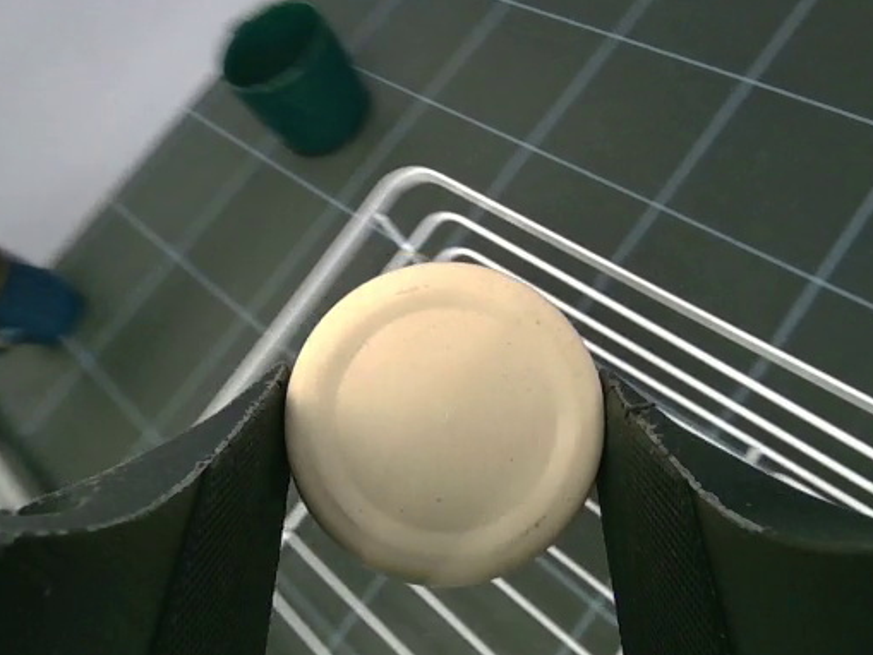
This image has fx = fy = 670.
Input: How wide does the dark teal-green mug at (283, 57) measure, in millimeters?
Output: 79 mm
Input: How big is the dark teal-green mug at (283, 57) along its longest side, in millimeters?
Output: 113 mm
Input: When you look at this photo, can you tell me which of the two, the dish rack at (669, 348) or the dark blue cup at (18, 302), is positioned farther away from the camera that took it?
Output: The dark blue cup
